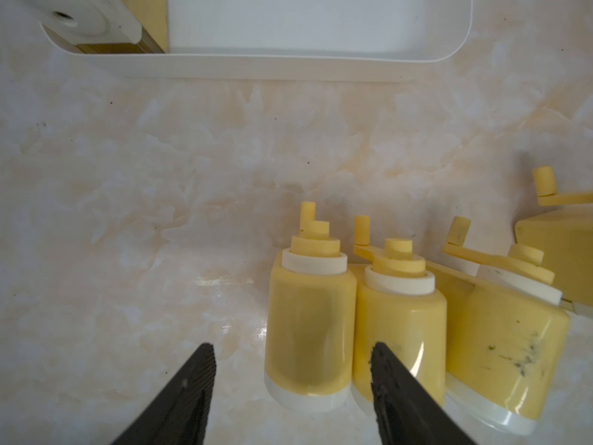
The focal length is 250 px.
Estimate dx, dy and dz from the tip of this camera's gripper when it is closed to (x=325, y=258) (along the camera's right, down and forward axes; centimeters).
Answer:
(1.5, -3.2, 2.5)

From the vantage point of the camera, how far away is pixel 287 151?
0.194 metres

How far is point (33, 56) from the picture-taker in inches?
7.38

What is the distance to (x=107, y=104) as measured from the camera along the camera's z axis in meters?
0.190

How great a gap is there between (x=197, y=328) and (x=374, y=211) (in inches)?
6.49

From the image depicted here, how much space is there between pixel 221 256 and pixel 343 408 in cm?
15.1

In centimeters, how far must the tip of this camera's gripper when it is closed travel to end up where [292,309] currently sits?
2.3

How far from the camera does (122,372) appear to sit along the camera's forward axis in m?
0.199

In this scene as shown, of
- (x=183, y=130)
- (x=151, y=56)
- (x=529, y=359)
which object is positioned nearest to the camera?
(x=529, y=359)

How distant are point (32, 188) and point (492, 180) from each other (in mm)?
362

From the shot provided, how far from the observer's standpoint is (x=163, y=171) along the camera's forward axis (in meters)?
0.193

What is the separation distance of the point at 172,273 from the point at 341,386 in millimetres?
146

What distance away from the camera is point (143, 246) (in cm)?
19.5

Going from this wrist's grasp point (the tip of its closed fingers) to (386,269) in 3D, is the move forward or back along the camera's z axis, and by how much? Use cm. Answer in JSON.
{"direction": "forward", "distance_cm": 3.0}

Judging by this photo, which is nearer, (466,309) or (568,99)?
(466,309)

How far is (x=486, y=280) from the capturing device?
0.136m

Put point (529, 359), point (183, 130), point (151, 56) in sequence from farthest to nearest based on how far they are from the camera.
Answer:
point (183, 130) → point (151, 56) → point (529, 359)

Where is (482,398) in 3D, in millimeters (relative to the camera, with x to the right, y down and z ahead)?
(88, 78, 121)

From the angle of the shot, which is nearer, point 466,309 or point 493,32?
point 466,309

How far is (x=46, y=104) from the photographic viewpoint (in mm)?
189

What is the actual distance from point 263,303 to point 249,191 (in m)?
0.084

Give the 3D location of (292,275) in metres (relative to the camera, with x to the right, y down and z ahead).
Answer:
(-0.002, 0.023, 0.120)

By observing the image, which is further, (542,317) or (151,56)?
(151,56)

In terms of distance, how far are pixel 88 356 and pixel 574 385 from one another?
394 millimetres

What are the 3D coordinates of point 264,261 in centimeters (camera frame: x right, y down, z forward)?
(-2.6, 2.8, 19.8)

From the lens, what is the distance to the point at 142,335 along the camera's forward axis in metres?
0.198

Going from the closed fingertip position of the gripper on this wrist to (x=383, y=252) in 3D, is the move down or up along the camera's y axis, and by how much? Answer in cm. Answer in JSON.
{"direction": "up", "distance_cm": 3.3}
